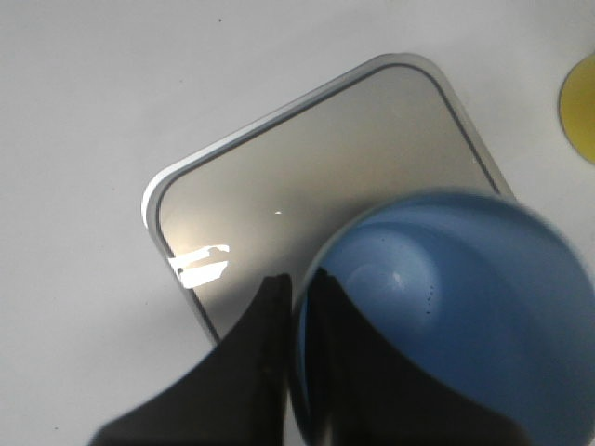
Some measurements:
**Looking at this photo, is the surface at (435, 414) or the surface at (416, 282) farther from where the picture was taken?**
surface at (416, 282)

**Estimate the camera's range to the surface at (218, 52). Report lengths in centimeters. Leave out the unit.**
22.5

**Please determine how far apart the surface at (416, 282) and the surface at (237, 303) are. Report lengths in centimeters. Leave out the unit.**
7.2

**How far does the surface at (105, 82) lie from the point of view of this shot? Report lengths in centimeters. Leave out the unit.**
21.9

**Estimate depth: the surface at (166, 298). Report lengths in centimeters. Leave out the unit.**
21.5

